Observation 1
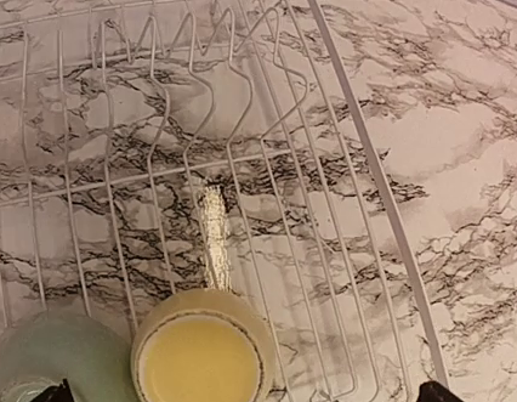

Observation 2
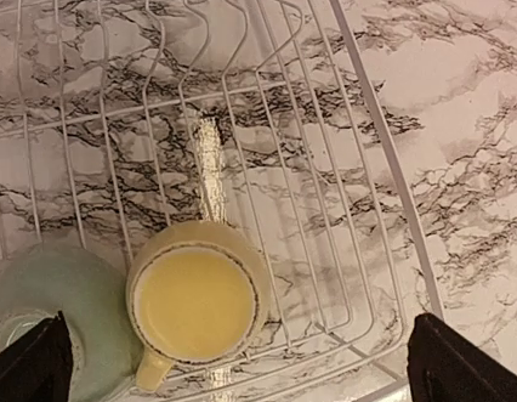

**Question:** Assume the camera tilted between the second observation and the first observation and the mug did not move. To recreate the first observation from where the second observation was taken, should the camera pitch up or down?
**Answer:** Up.

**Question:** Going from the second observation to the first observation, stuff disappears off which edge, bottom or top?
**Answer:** Bottom.

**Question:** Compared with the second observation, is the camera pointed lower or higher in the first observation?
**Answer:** Higher.

